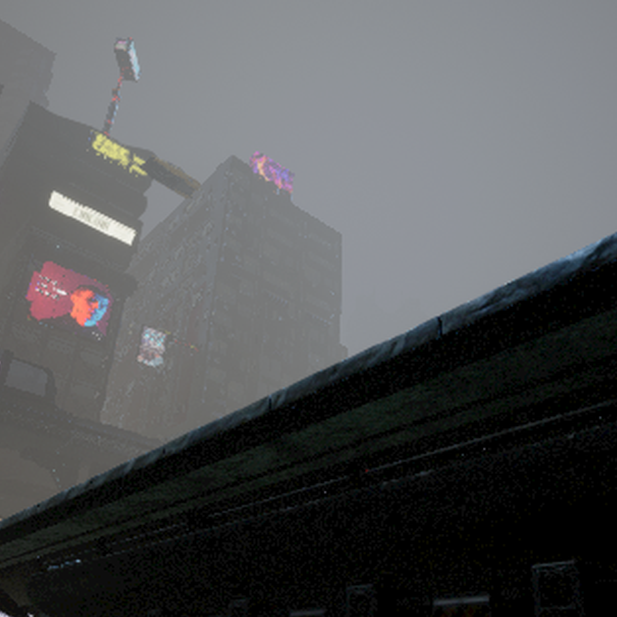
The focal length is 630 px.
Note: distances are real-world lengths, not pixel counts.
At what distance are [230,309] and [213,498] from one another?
56854 millimetres

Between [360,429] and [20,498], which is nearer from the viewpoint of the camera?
[360,429]

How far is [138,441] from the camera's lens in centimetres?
3961

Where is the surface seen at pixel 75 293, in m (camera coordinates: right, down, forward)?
(-18.40, -0.88, 50.86)

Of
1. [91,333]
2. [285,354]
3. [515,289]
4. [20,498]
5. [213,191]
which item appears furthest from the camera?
[213,191]

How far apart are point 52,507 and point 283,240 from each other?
228 ft

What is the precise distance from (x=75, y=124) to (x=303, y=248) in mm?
27689

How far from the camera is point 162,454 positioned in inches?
176

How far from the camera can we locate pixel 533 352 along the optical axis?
3.05 metres

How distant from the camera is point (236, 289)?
63.7 m

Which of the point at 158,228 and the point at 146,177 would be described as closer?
the point at 146,177

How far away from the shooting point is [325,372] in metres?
3.35

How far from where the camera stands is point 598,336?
2.91m

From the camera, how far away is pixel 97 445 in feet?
127

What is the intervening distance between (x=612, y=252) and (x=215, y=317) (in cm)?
5915

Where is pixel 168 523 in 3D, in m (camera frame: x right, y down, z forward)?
(-1.50, 2.35, 6.64)

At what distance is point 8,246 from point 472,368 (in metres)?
61.2

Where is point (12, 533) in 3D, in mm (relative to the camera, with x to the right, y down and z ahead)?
(-3497, 2704, 7362)

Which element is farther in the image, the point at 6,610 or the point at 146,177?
the point at 146,177

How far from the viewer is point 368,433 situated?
4099 millimetres

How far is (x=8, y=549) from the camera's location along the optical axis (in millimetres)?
8357

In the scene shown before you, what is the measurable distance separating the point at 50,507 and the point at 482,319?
4877 mm

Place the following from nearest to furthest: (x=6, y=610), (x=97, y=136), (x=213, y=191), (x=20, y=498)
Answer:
(x=6, y=610), (x=20, y=498), (x=97, y=136), (x=213, y=191)
